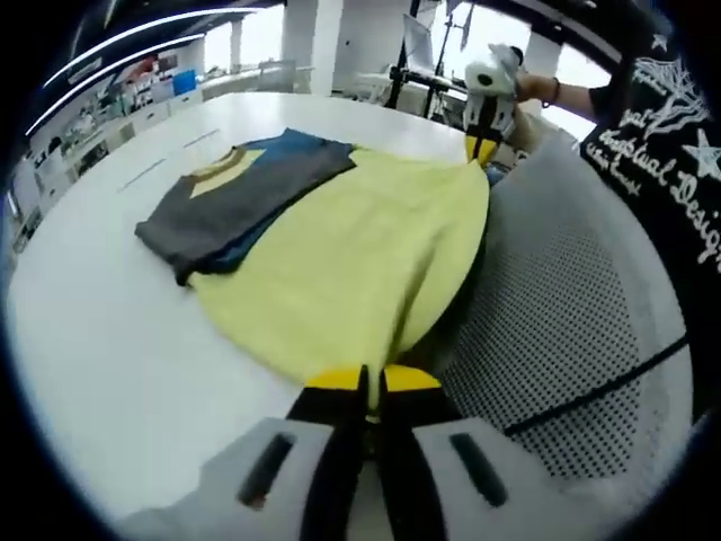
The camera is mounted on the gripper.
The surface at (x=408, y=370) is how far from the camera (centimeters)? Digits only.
10.6
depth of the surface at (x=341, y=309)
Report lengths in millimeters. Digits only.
162
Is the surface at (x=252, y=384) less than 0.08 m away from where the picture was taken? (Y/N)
N
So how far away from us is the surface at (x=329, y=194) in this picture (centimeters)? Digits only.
27.3
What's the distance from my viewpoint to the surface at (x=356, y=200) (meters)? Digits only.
0.267
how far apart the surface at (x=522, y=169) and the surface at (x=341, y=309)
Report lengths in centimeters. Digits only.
23.1
